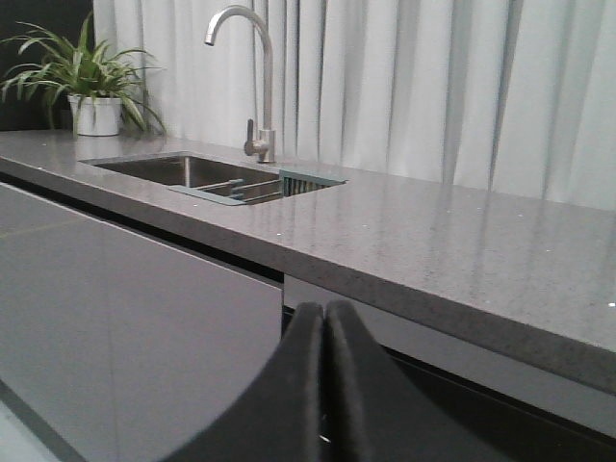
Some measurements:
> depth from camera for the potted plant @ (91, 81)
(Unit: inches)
63.7
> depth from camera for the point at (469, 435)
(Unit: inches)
2.6
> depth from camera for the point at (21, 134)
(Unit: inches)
64.6
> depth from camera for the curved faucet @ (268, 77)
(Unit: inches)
50.1
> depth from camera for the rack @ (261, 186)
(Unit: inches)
47.0
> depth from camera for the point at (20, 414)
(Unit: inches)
58.5
